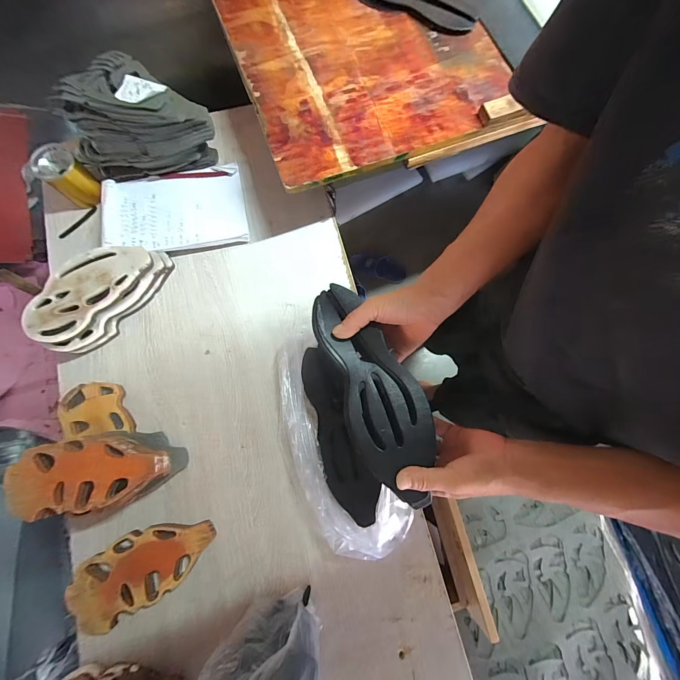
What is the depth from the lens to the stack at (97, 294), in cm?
58.5
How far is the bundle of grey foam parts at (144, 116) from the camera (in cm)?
61.7
